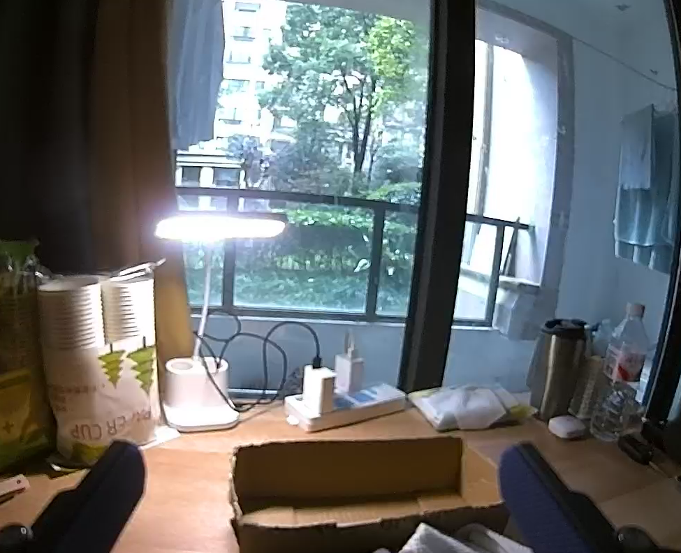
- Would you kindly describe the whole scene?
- A wooden desk stands by a window, with an open cardboard box at the front and paper cups, a lamp, chargers and bottles behind it. Green trees, a railing and a building can be seen outside. Two dark gripper fingers reach in from the bottom of the view.
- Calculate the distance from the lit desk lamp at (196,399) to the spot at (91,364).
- ~20 cm
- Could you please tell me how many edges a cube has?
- Twelve edges
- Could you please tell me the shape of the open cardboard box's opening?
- Roughly rectangular
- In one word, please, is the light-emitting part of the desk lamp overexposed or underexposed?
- Overexposed
